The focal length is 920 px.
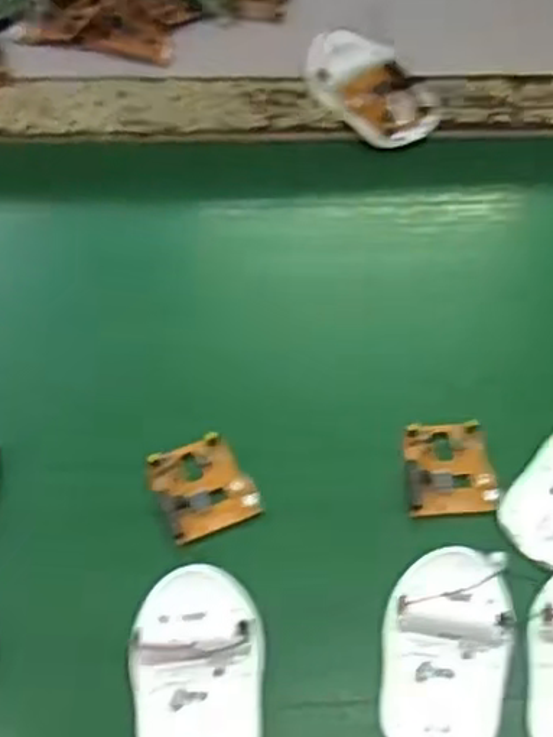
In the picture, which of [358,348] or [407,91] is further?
[358,348]

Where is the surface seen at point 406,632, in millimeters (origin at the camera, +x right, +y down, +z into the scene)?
(63, 128, 439)

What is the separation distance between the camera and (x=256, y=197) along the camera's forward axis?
0.804m

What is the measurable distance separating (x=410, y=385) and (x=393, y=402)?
0.079 feet

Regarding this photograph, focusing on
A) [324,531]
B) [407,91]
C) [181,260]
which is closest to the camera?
[407,91]

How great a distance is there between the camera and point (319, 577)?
894 millimetres

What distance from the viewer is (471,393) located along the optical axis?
0.873 meters

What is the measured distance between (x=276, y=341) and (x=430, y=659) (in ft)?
1.503

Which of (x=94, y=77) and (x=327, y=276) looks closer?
(x=94, y=77)

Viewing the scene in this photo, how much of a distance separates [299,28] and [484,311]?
0.327 m

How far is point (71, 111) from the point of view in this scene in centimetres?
60.7

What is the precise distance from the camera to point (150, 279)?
798 millimetres

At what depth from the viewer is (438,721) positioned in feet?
1.366

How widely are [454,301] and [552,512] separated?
1.369ft

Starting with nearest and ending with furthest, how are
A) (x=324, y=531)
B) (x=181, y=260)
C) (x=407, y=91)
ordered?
1. (x=407, y=91)
2. (x=181, y=260)
3. (x=324, y=531)

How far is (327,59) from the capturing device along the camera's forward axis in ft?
1.970

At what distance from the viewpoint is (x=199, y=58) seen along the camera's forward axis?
2.067 feet

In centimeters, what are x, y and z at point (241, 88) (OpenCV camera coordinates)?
(-2.1, -17.8, 61.0)

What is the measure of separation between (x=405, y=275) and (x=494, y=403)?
0.496 ft

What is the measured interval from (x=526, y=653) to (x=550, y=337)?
481mm

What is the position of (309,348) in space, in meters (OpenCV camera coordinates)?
(0.031, -0.017, 0.860)

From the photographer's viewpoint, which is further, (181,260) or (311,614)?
(311,614)

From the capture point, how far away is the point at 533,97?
2.010 feet
